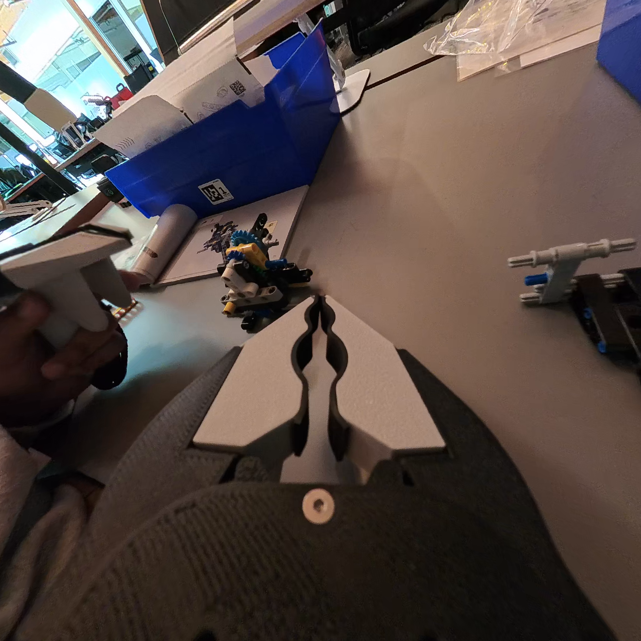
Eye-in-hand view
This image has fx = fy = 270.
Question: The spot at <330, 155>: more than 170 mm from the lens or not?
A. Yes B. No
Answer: A

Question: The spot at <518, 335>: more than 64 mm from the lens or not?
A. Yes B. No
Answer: A

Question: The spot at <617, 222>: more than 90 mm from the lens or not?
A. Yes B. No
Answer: A

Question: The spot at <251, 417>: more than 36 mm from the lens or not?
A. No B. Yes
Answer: B

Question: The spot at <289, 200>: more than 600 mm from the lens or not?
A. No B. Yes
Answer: A

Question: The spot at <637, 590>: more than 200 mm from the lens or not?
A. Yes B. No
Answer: B

